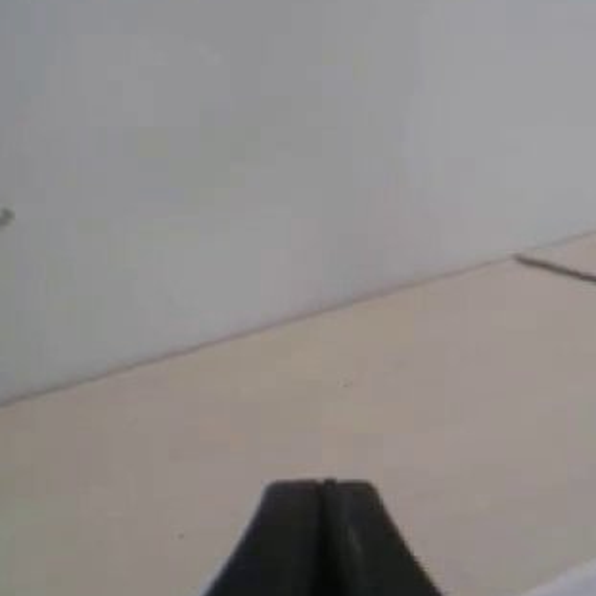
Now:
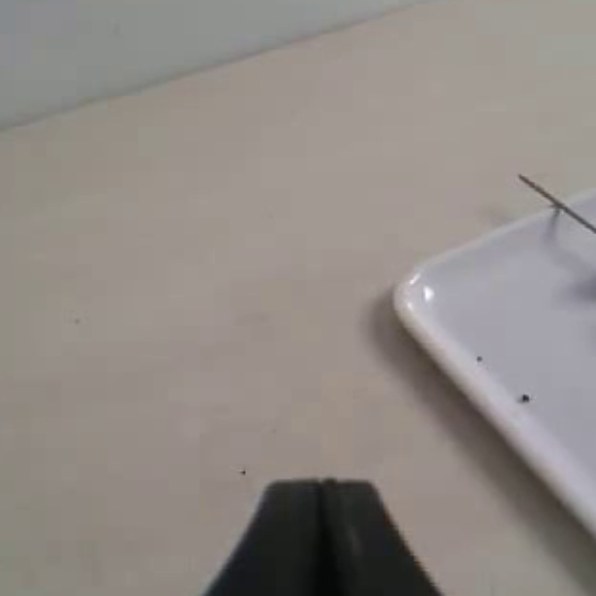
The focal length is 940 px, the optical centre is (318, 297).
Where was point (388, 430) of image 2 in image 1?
out of view
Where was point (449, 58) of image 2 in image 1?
[518, 331]
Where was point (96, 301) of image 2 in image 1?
out of view
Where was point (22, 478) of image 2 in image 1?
out of view
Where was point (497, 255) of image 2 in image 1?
out of view
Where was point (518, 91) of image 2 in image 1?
out of view
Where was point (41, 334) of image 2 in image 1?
out of view
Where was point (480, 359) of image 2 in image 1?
out of view
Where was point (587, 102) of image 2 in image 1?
out of view
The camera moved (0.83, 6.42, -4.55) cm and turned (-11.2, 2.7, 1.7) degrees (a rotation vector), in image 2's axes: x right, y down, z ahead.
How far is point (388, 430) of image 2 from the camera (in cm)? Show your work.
Same point in image 1: out of view, so can't triangulate
Depth ≈ 39.9 cm
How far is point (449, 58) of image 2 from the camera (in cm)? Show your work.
Same point in image 1: (518, 331)
Lens distortion: small
Without the rotation = (518, 331) rotated by (11.2, -2.7, -1.7) degrees = (472, 141)
Shift in y = 141 - 58 = 83 px
Pixels from centre = 141 - 297 = -156 px
Depth = (focal length × move down - pixels from centre × move ahead) / shift = (940 × 6.42 - (-156) × (-4.55)) / 83 = (6034.8 - 709.8) / 83 = 5325 / 83 = 64.2 cm
